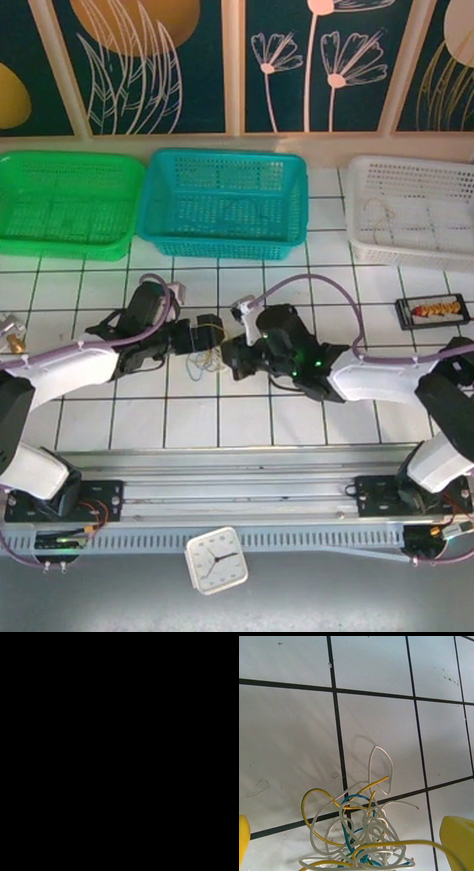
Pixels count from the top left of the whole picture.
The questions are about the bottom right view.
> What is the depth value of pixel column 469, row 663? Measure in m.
~0.29m.
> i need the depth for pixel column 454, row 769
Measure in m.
~0.25m.
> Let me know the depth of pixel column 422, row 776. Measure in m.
~0.21m.
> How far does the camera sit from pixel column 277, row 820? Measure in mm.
~126mm.
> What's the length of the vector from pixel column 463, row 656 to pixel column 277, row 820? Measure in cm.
~32cm.
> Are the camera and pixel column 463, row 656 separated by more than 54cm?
No.
